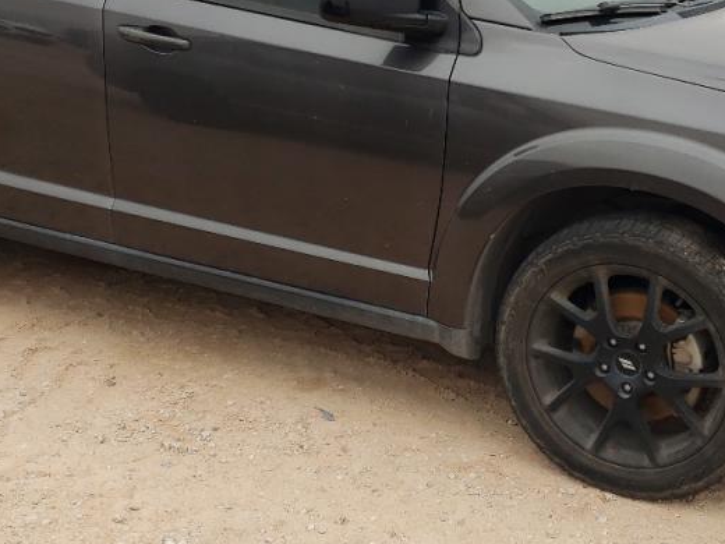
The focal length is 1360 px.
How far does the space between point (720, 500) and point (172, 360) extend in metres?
1.86

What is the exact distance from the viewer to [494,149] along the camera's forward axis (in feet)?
11.9

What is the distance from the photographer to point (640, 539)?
139 inches

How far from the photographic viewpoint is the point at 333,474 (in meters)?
3.86

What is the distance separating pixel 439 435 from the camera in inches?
161

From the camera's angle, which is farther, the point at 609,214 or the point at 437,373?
the point at 437,373

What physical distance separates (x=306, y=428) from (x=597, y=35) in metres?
1.45

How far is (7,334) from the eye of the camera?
4.80 m

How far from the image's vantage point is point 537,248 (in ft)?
12.1

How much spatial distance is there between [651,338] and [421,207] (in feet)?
2.41

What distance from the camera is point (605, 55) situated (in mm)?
3581

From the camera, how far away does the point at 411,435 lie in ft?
13.4

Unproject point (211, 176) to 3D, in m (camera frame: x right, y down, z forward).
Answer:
(-0.45, -0.29, 4.11)

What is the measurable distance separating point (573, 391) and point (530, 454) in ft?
1.07

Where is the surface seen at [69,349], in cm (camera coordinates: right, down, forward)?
(-99, 26, 468)

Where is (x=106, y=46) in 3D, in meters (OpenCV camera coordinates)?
(-0.78, -0.69, 4.17)

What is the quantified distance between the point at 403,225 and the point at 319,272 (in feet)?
1.09

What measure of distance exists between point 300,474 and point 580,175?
1163 millimetres

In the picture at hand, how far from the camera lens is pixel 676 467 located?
3.59 meters

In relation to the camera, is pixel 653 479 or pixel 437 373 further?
pixel 437 373

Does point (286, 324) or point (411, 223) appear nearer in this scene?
point (411, 223)
